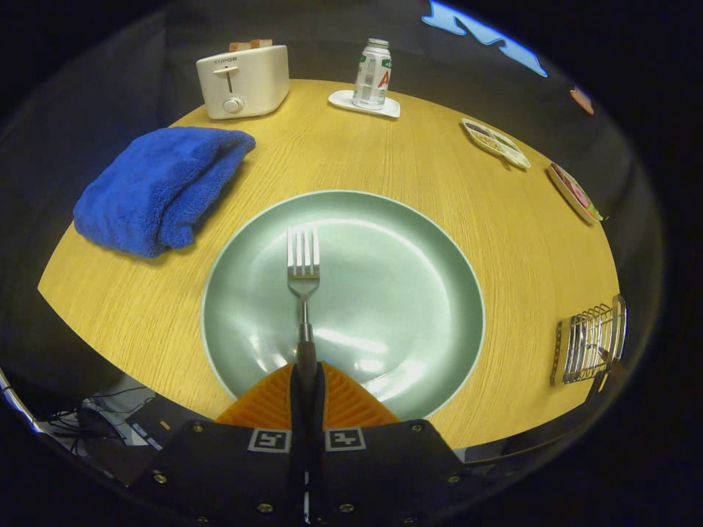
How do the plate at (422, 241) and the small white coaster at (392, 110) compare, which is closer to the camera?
The plate.
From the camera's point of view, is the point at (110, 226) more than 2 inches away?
Yes.
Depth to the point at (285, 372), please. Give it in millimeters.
117 millimeters.
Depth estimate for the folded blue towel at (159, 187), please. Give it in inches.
4.8 inches.
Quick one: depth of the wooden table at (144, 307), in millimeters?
132 millimeters.
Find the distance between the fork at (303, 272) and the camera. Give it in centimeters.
16.4 centimeters.
